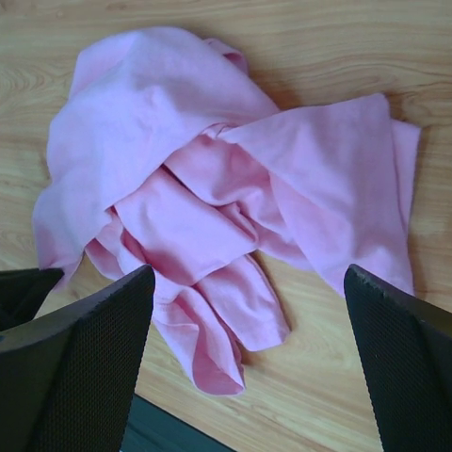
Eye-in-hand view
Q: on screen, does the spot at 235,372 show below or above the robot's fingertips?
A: The spot at 235,372 appears below the robot's fingertips in the photo.
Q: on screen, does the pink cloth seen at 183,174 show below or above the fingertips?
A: In the 2D image, the pink cloth seen at 183,174 is above the fingertips.
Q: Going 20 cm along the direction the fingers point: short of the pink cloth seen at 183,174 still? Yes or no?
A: no
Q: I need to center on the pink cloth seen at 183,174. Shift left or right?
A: That's left.
